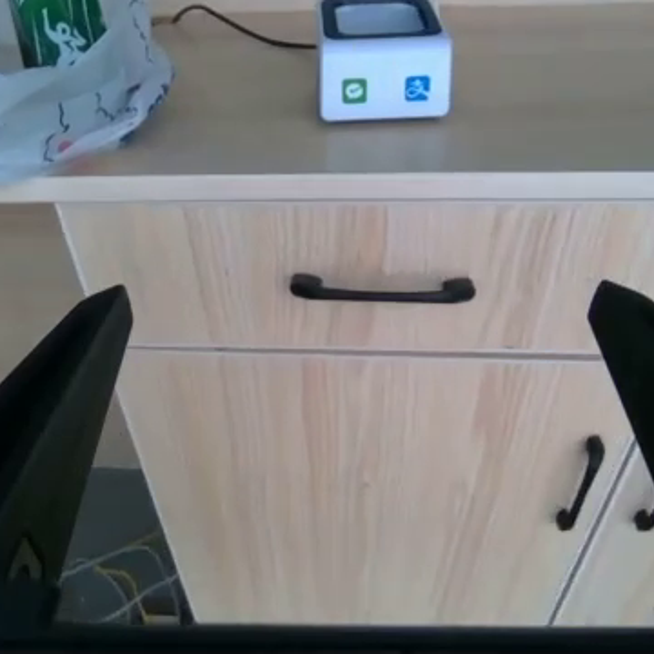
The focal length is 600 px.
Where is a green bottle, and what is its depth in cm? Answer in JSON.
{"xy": [51, 48], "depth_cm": 38.8}
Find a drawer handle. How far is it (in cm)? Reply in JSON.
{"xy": [458, 291], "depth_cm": 41.4}
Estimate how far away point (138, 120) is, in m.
0.401
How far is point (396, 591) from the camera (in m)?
0.685
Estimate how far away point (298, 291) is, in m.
0.419
